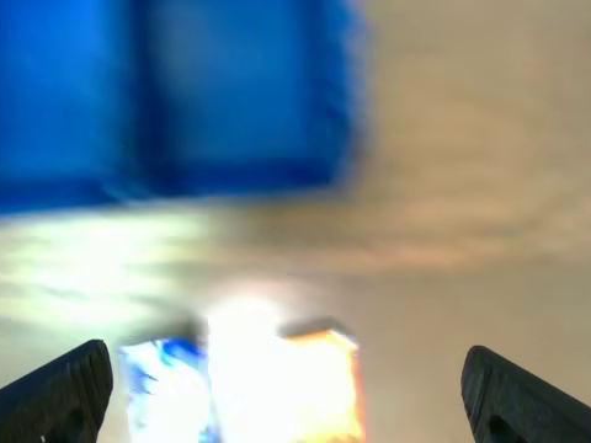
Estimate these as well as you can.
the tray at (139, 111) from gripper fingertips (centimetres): 18.5
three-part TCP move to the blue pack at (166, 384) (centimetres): left 6.9, down 11.3 and forward 9.3
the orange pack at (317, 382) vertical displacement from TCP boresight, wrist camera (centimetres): down 12.3
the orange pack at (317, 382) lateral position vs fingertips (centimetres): right 2.0
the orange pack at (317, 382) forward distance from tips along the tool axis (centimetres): 10.7
